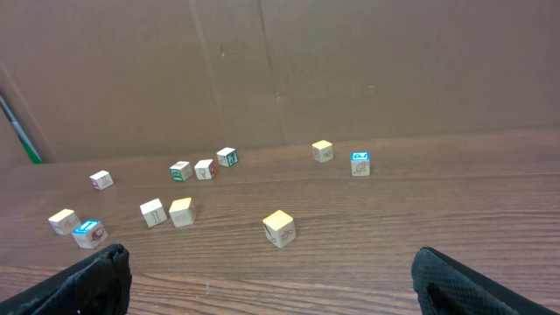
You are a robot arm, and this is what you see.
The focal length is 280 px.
gap fingertips the blue-faced cube at column 360, row 157 = 397 millimeters
the whitish pretzel cube at column 278, row 221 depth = 358 millimeters
